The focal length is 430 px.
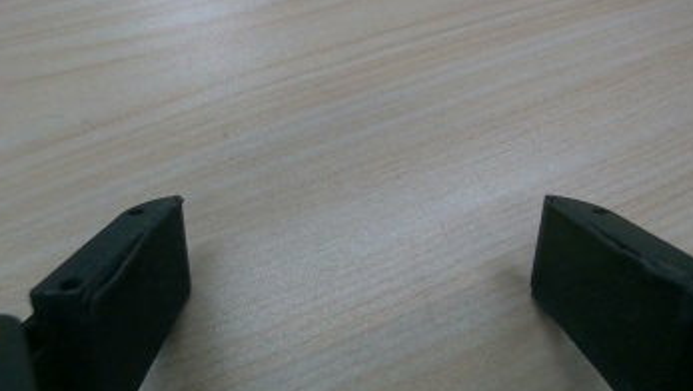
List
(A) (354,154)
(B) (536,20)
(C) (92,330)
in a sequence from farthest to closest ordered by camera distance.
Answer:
(B) (536,20) > (A) (354,154) > (C) (92,330)

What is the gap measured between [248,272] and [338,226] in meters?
0.024

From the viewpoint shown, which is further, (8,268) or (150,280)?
(8,268)

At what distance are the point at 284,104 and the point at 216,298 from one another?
0.058 m

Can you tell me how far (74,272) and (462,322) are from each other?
0.256 feet

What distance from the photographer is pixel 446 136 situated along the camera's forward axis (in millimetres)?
123

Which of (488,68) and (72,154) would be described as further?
(488,68)

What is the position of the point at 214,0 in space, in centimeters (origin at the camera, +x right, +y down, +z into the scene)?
(-4.5, -6.7, 14.4)

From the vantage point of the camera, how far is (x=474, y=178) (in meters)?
0.117

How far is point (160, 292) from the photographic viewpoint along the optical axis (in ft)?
0.245

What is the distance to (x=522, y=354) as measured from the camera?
97 mm

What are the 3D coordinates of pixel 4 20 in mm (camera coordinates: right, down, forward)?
(-112, -57, 134)

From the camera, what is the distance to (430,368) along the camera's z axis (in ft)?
0.310

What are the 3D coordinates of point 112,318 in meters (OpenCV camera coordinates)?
(-0.034, 0.018, 0.061)

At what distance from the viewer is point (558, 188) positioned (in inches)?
4.61

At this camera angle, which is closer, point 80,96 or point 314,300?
point 314,300

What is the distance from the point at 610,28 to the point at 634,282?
0.379ft

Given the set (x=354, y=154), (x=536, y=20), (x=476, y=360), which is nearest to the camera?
(x=476, y=360)

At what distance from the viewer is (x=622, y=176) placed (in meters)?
0.120

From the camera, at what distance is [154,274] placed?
2.86 inches

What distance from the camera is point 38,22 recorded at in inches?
5.29
